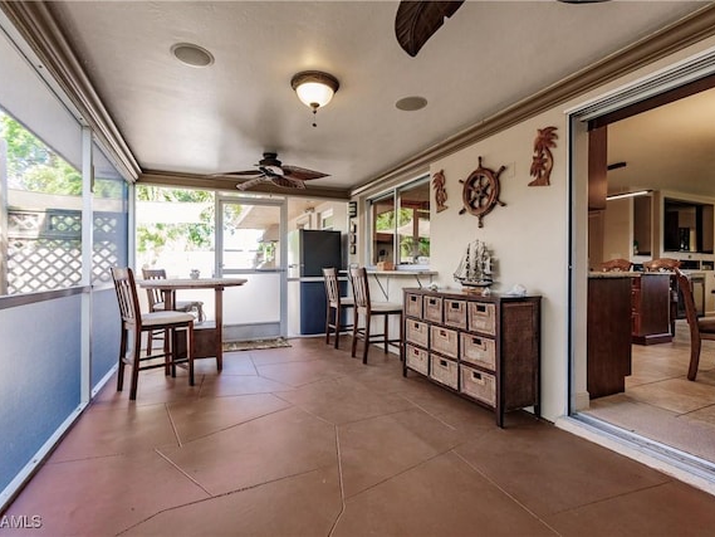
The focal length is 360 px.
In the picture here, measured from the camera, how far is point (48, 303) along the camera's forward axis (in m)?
2.08

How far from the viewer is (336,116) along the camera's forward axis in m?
3.02

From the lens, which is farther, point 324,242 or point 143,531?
point 324,242

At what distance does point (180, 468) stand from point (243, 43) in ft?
7.56

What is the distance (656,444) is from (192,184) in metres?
5.27

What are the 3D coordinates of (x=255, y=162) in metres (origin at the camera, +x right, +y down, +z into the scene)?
(-1.23, -1.27, 4.35)

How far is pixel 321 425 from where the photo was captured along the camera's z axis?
237 cm

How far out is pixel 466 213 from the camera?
11.0 feet

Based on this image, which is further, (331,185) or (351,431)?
(331,185)

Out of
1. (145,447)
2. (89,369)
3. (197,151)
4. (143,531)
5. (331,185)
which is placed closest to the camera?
(143,531)

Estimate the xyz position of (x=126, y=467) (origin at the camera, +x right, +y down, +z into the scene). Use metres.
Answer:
(-1.21, 1.04, 1.88)

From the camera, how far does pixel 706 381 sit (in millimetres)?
3078

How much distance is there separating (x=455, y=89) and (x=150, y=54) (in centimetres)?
194

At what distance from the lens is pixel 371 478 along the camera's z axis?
1.78 meters

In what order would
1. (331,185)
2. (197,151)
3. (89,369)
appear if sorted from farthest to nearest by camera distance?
(331,185), (197,151), (89,369)

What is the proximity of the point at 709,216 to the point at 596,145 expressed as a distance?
6692 mm

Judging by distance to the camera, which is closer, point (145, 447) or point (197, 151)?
point (145, 447)

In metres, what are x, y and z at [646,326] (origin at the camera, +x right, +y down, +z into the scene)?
(3.67, 0.73, 4.59)

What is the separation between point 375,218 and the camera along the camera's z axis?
548 cm

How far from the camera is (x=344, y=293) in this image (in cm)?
598

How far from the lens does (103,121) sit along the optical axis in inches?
112

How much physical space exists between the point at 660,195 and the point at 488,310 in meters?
6.27

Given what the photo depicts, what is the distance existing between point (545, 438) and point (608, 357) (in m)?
1.00
